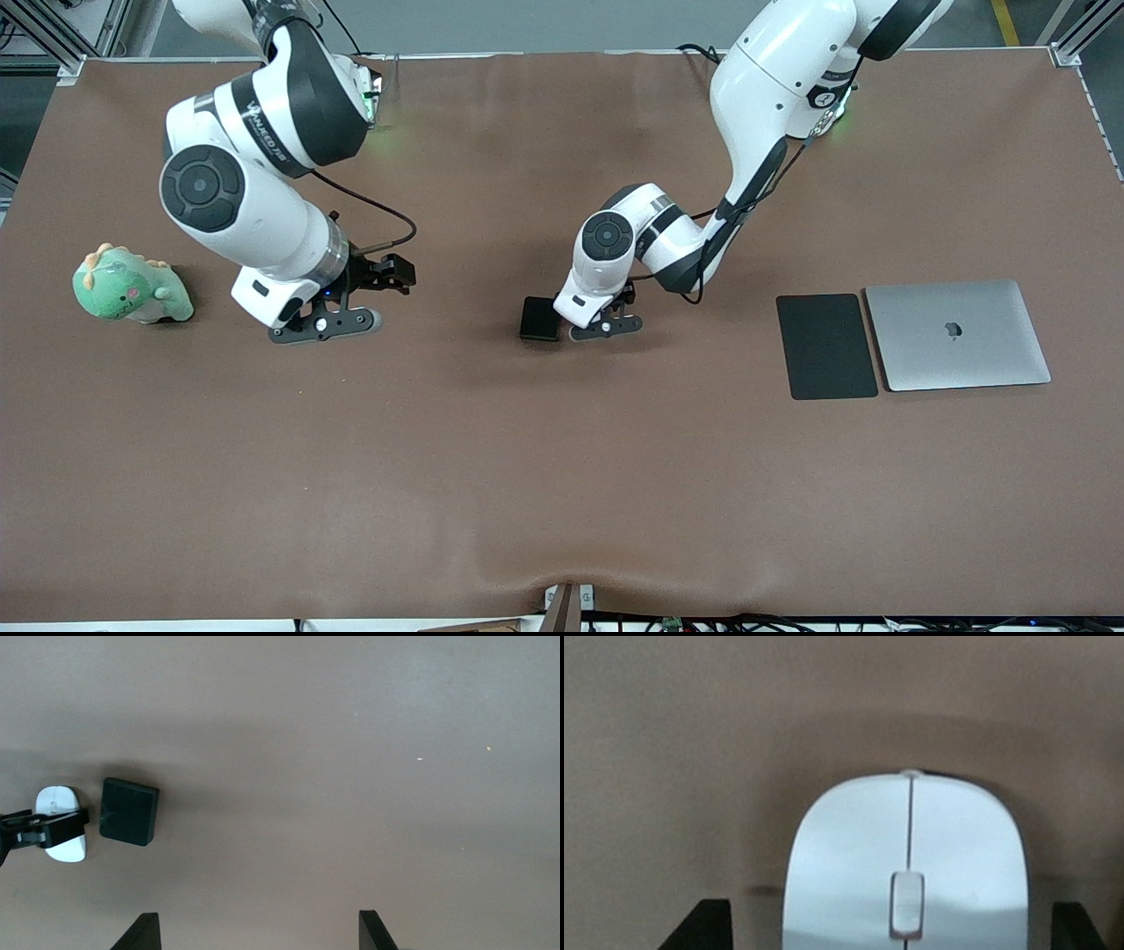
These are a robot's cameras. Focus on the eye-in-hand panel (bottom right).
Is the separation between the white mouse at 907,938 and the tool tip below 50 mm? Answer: Yep
